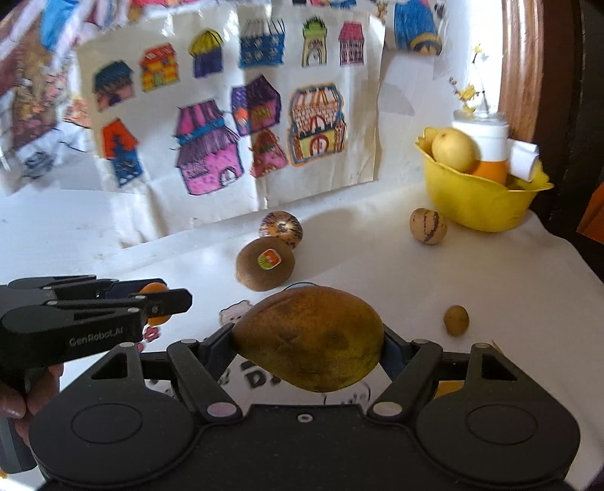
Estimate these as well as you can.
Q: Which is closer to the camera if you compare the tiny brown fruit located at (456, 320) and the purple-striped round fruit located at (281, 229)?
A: tiny brown fruit
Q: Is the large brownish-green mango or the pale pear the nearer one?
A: large brownish-green mango
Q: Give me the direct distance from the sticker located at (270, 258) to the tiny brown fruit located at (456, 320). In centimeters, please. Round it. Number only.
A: 19
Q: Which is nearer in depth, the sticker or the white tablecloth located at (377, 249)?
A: sticker
